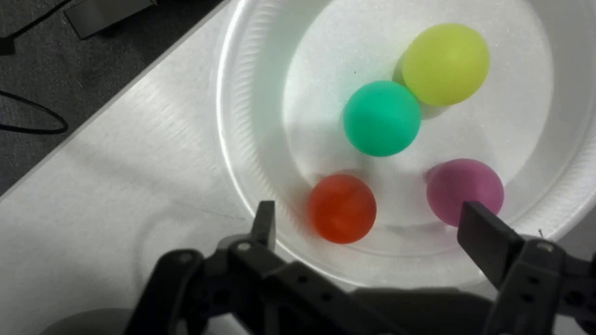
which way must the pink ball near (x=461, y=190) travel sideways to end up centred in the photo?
Left
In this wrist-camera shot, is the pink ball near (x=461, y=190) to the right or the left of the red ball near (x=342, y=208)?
Right
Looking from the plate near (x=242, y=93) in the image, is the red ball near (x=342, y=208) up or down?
Down
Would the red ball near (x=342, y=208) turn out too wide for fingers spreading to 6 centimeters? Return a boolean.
False
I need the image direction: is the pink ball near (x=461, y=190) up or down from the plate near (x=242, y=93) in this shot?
Down
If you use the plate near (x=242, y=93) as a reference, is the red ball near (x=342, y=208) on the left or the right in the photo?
Right
